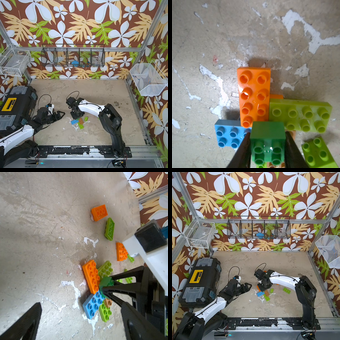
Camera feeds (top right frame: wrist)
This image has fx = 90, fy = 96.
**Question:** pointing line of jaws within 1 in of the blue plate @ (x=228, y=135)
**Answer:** No.

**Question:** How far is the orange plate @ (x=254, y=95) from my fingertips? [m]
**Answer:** 0.041 m in a straight line.

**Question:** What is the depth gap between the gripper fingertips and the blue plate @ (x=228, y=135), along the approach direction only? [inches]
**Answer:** 0.5 in.

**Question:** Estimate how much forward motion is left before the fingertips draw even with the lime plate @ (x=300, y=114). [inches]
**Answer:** That'd be 0.5 in.

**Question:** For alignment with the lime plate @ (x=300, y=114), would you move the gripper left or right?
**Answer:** I'd say right.

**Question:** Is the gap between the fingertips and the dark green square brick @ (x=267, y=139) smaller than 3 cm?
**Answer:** Yes.

